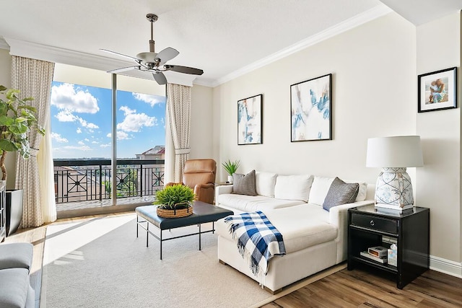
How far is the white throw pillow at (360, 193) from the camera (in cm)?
320.5
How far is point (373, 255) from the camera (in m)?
2.611
